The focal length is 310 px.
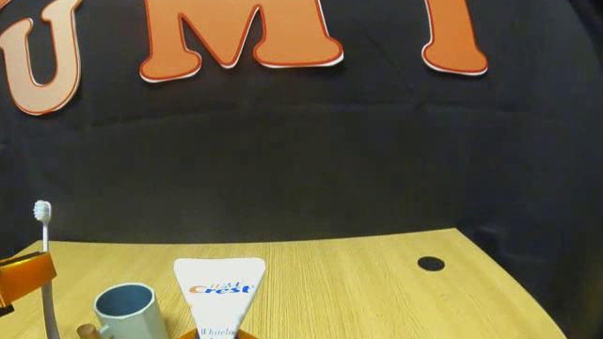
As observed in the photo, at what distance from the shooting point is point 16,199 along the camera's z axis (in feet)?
1.733

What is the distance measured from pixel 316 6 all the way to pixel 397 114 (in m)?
0.248

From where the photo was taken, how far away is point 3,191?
50.0cm

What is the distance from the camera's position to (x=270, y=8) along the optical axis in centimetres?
44.3

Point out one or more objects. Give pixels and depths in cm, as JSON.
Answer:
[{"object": "cup", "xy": [132, 322], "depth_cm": 22.5}, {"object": "black cloth wall", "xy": [266, 148], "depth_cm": 53.0}]

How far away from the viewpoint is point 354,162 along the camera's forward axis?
1.781ft

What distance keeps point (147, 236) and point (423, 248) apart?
57.9 cm

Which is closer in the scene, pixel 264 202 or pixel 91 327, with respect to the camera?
pixel 91 327

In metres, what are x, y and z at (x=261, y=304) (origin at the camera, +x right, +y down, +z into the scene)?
(-0.046, 0.213, 0.381)

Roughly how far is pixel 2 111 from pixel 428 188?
39.75 inches

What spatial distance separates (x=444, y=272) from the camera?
435mm

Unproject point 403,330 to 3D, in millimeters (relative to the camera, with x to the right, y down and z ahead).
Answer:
(144, 215, 313)

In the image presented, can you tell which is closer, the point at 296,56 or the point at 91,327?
the point at 91,327

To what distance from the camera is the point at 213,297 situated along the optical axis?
0.133 metres

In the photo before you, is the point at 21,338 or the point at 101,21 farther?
the point at 101,21

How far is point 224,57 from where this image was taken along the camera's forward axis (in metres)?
0.472

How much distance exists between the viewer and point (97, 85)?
0.472m

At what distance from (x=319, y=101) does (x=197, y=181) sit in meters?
0.282
